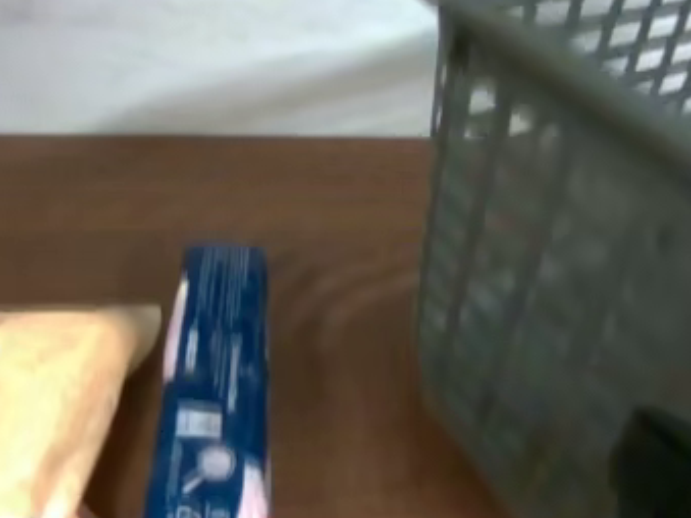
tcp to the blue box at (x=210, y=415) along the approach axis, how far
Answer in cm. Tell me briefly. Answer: 18.7 cm ahead.
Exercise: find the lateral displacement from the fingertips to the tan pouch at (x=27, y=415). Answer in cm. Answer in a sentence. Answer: It's 15.5 cm left.
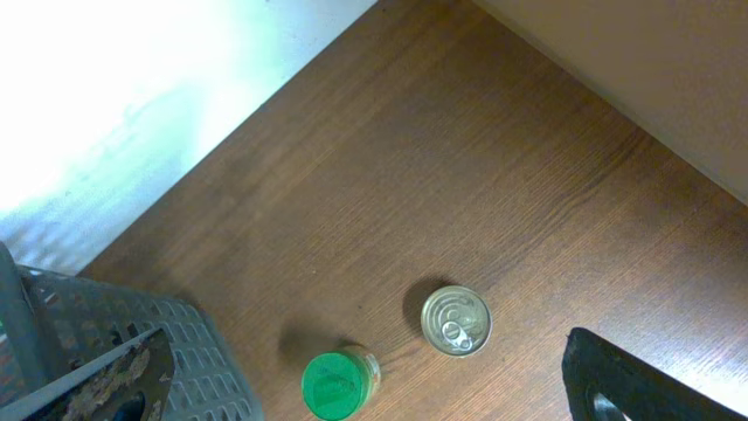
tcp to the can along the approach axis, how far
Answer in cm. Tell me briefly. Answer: 25.6 cm ahead.
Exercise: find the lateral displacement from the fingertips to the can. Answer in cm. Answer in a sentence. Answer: It's 9.1 cm right.
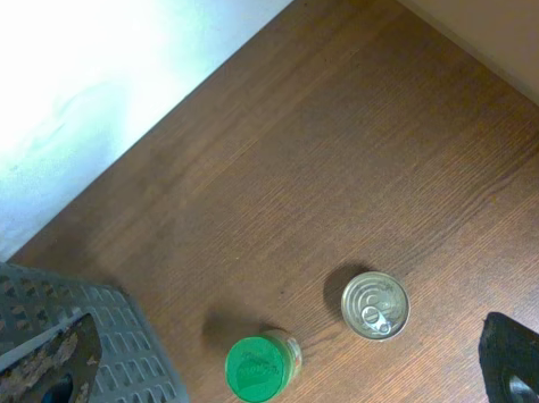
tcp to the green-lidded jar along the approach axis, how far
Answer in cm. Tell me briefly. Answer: 20.0 cm ahead.
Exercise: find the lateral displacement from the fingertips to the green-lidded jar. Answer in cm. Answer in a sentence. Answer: It's 3.5 cm left.
